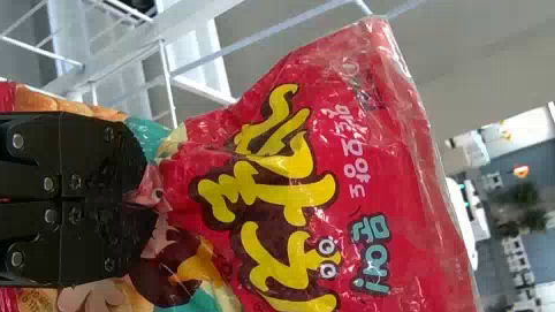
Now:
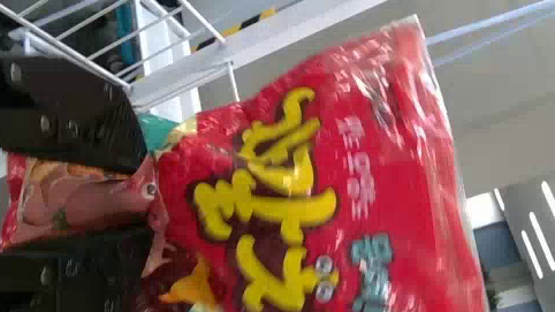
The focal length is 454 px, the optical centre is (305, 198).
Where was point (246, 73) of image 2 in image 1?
[263, 1]
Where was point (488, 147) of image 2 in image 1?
[514, 68]
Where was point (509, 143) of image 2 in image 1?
[537, 62]
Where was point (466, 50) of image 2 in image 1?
out of view
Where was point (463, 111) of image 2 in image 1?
[483, 31]
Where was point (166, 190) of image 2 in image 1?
moved
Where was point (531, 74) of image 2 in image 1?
out of view
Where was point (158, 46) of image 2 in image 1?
out of view
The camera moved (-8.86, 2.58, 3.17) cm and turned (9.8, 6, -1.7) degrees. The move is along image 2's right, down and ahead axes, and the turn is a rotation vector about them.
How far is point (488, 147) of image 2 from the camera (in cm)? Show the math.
Same point in image 1: (514, 68)
Lens distortion: small
Corrected for the turn = (514, 68) rotated by (-9.8, -6, 1.7) degrees = (456, 157)
Parallax in x = 456 - 488 = -32 px
Pixels from centre = 456 - 305 = 151 px
Depth = (focal length * move right - pixels from centre * move ahead) / parallax = (454 * (-8.86) - 151 * 3.17) / (-32) = (-4022.44 - 478.67) / (-32) = -4501.11 / (-32) = 140.7 cm
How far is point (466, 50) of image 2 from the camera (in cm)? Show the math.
Same point in image 1: out of view, so can't triangulate
Depth by eye ≈ 114.7 cm
